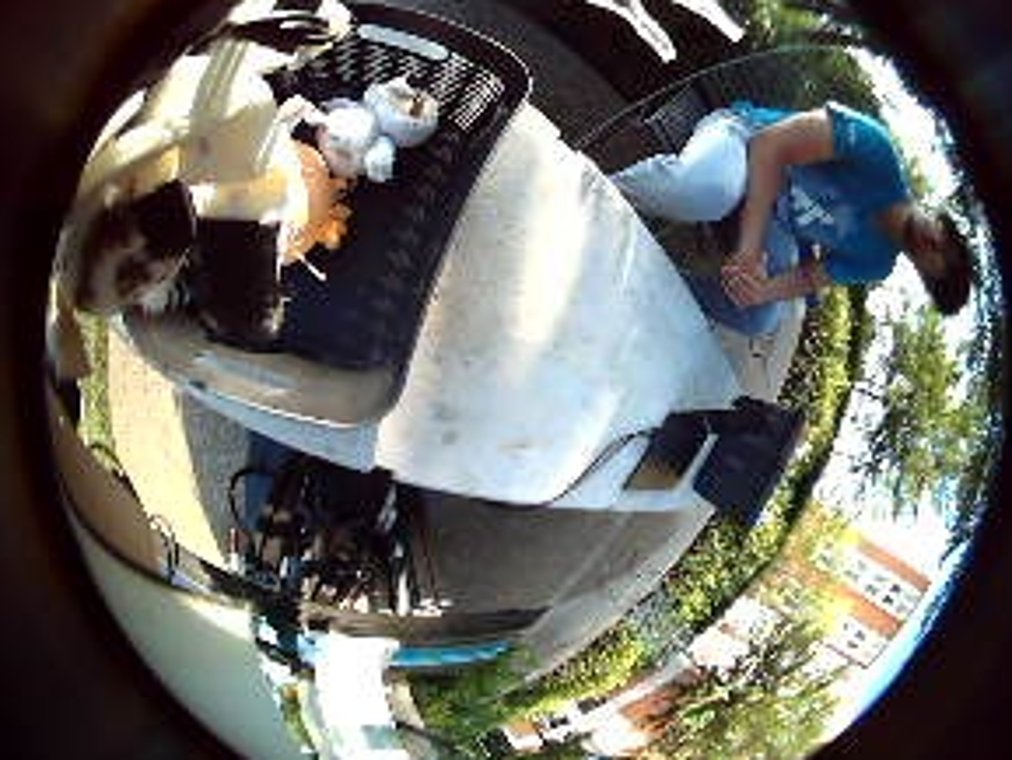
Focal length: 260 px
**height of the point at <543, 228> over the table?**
Its height is 0.0 inches.

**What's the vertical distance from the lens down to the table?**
It's 13.7 inches up.

